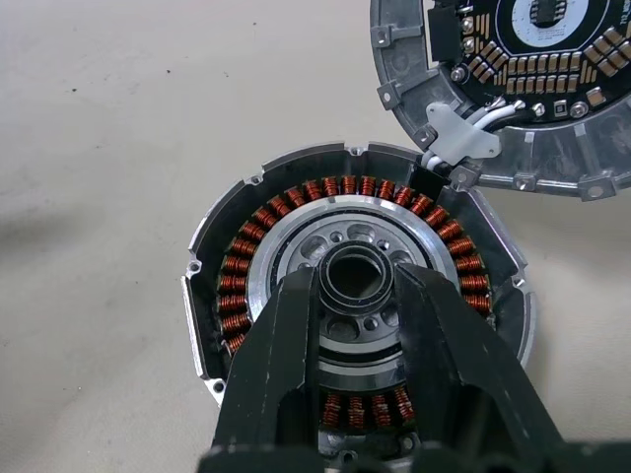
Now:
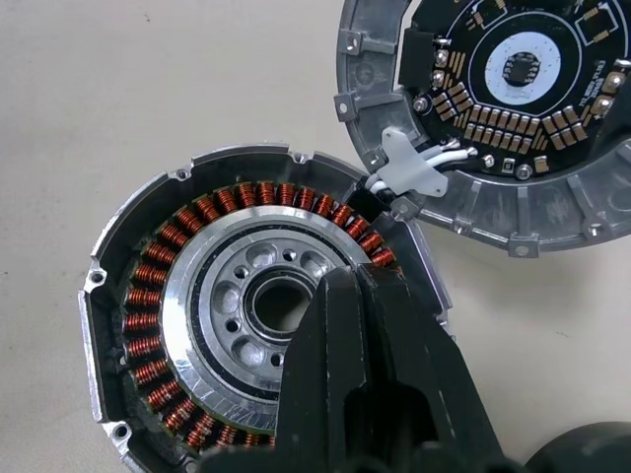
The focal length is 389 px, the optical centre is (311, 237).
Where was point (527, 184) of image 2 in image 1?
[584, 120]
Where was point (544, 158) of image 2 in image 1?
[597, 89]
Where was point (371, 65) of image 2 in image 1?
[404, 51]
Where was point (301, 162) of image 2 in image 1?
[358, 154]
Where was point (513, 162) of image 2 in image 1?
[564, 103]
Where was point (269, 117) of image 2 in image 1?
[335, 131]
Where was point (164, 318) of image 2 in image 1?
[249, 297]
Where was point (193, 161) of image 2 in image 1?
[263, 167]
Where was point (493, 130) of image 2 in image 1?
[535, 77]
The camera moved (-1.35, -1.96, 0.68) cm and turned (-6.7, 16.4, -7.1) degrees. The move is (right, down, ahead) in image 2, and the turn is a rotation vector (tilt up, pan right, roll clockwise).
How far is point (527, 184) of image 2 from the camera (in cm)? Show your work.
Match in image 1: (584, 120)
Lens distortion: small
With the camera's turn undone = (584, 120) rotated by (6.7, -16.4, 7.1) degrees = (462, 114)
Shift in y = 114 - 184 = -70 px
Pixels from centre = 114 - 237 = -123 px
Depth = (focal length * move down - pixels from centre * move ahead) / shift = (389 * (-1.96) - (-123) * 0.68) / (-70) = (-762.44 - (-83.64)) / (-70) = -678.8 / (-70) = 9.7 cm
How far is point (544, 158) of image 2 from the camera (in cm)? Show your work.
Match in image 1: (597, 89)
Lens distortion: small
With the camera's turn undone = (597, 89) rotated by (6.7, -16.4, 7.1) degrees = (476, 89)
Shift in y = 89 - 158 = -69 px
Pixels from centre = 89 - 237 = -148 px
Depth = (focal length * move down - pixels from centre * move ahead) / shift = (389 * (-1.96) - (-148) * 0.68) / (-69) = (-762.44 - (-100.64)) / (-69) = -661.8 / (-69) = 9.6 cm
